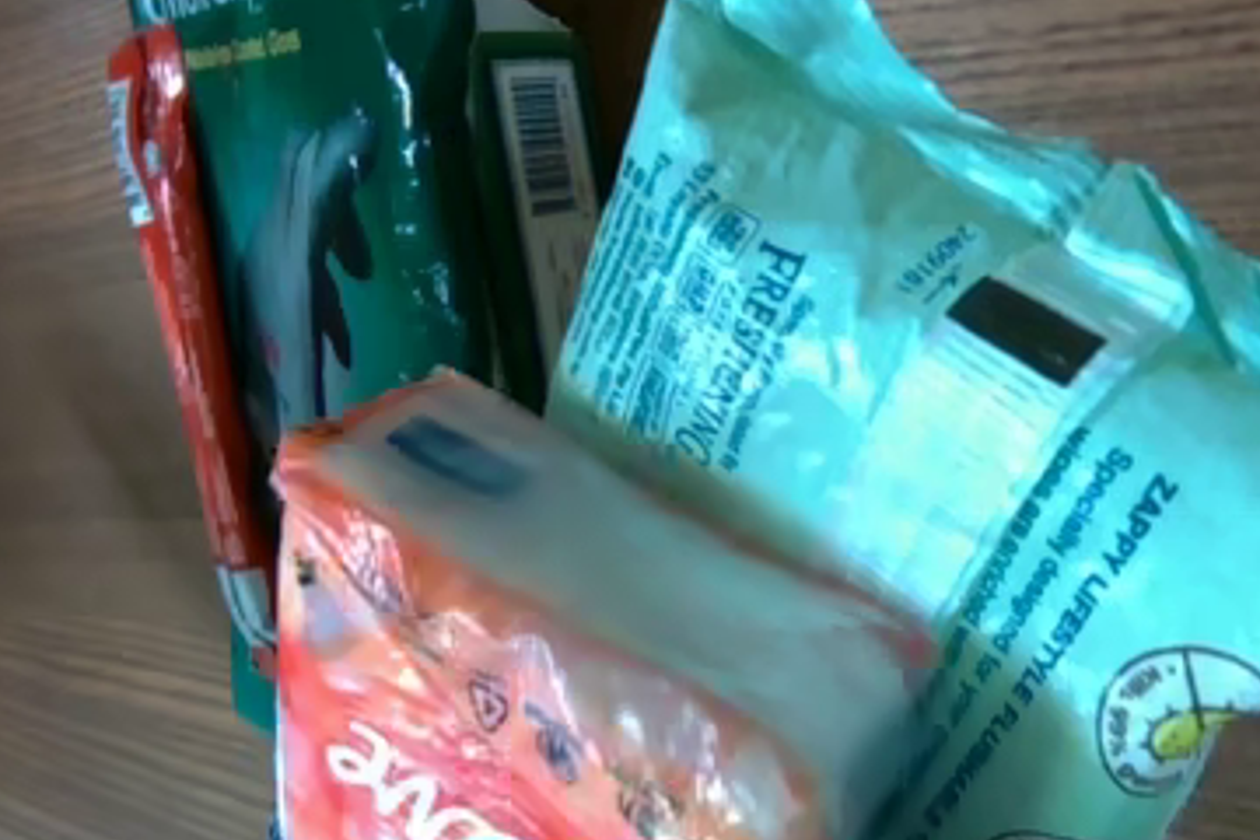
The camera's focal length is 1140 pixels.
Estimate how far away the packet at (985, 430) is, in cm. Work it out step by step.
True span ≈ 6.9 cm
Opposite edges: (656, 47), (1233, 719)
Span in the image = √((1233 − 656)² + (719 − 47)²) = 886 px
Distance from the camera = focal length × true span ÷ span in the image = 1140 × 6.9 ÷ 886 = 8.9 cm
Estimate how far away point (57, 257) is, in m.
0.313
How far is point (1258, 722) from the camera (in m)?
0.190
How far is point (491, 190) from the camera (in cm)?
19.4
